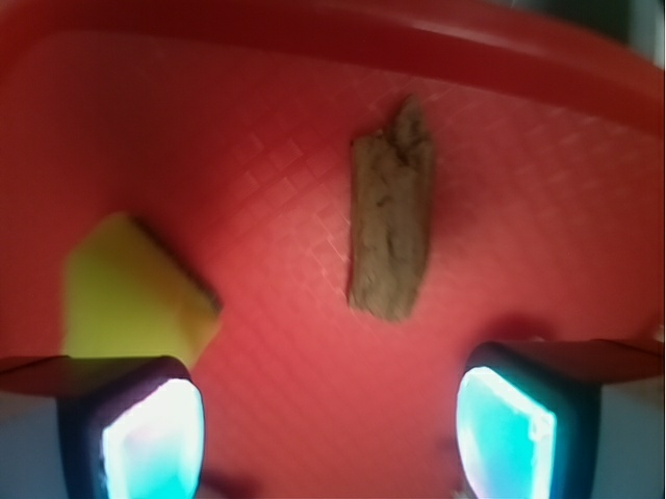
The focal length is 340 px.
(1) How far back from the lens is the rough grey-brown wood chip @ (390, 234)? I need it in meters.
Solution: About 0.094 m from the camera.
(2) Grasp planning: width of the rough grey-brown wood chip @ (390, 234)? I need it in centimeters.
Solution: Maybe 2.3 cm.
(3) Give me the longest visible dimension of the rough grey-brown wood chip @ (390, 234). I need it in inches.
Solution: About 2.3 in, I think.
